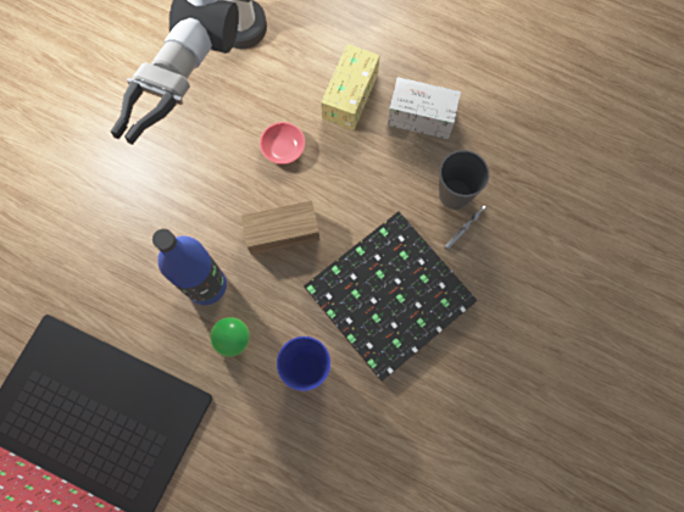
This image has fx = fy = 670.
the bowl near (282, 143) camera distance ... 1.300 metres
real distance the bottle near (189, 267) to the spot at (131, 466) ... 0.376 metres
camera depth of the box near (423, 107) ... 1.244 metres
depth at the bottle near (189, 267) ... 1.024 metres
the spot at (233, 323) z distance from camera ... 1.155 metres
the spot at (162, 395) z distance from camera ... 1.173 metres
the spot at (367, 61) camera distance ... 1.271 metres
